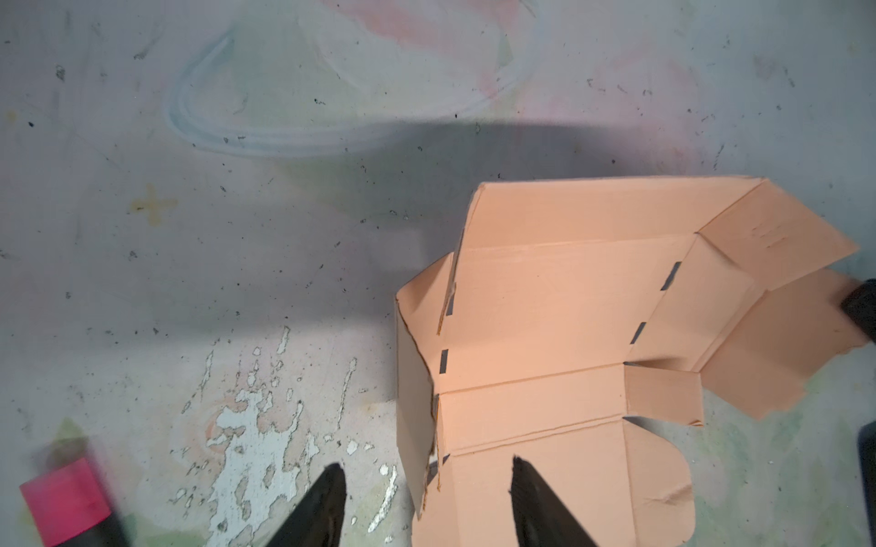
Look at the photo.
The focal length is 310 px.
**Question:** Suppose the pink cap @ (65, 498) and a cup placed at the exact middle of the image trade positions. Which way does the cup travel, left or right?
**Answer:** Left

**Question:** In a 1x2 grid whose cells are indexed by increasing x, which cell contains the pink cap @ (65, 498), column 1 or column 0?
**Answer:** Column 0

